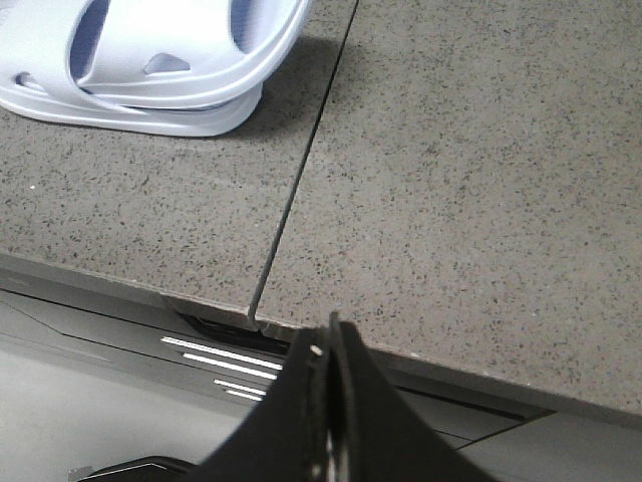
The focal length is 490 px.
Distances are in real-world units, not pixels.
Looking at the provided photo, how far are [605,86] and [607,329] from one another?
18.7cm

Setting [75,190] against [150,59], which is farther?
[75,190]

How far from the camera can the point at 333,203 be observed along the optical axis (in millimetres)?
328

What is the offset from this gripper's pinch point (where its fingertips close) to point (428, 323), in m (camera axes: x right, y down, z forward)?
(0.061, 0.023, 0.169)

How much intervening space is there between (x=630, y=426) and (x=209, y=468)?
0.925 ft

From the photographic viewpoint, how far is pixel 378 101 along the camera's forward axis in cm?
36.7

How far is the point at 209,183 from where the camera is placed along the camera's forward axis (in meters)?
0.340

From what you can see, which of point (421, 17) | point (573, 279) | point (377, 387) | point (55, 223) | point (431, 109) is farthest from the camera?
point (421, 17)

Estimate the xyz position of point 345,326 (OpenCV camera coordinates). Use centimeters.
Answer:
(0.6, 2.2, 11.2)

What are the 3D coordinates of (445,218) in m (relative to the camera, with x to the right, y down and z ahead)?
(0.082, -0.007, 0.318)

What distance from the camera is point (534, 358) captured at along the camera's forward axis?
273mm

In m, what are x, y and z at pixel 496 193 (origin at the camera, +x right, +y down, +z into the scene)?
(0.117, -0.024, 0.326)

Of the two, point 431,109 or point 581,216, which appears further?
point 431,109

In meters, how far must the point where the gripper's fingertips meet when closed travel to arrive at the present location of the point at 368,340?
0.172

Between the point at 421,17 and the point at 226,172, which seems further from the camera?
the point at 421,17

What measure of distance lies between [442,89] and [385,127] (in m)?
0.055

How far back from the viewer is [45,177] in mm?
348

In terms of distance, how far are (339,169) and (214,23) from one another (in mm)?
120

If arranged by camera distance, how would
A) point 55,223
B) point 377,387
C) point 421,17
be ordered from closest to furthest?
point 377,387, point 55,223, point 421,17

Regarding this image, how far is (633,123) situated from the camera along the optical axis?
347 mm

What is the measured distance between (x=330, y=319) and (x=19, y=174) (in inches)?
9.72

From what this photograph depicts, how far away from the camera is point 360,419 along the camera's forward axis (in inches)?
2.97

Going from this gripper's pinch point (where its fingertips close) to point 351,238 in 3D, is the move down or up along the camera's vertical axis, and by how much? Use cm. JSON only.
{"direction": "up", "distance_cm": 2.6}

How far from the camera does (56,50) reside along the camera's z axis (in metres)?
0.328

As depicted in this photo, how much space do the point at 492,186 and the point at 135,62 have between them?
0.238 meters

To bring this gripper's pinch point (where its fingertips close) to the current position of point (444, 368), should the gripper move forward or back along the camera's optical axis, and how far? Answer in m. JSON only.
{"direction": "forward", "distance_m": 0.159}

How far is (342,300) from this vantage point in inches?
11.63
